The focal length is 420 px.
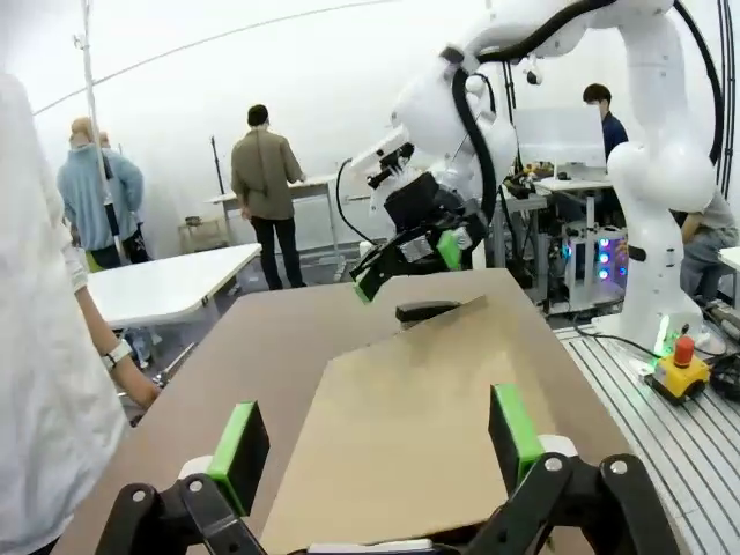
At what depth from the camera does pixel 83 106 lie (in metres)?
3.620

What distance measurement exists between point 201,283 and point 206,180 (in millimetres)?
3365

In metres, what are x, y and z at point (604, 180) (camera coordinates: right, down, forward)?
(1.354, -0.598, 2.116)

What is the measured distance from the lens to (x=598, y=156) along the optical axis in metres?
2.003

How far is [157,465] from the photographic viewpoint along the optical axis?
0.411 meters

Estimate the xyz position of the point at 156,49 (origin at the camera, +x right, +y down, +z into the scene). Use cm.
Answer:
(-224.5, -247.3, 351.4)

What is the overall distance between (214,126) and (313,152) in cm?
106.7

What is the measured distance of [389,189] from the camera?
1.623ft

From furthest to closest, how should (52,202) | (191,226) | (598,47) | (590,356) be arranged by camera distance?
(191,226) → (598,47) → (590,356) → (52,202)

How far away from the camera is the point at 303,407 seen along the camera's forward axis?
1.653 ft

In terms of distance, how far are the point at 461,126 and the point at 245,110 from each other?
3851mm

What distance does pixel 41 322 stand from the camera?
408 mm

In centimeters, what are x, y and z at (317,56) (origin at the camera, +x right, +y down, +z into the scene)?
(-49.8, -215.0, 352.8)

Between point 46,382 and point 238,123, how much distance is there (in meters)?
3.878

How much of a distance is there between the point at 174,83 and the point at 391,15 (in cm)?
227.3

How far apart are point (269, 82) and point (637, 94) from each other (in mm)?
3780

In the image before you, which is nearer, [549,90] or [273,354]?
[273,354]

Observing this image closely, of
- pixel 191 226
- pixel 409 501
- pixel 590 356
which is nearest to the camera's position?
pixel 409 501

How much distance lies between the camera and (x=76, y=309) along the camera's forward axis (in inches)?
19.44

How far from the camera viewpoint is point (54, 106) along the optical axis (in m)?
3.601

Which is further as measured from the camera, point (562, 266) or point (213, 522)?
point (562, 266)

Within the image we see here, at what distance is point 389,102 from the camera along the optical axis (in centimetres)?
366.3

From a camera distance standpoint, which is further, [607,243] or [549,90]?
[549,90]
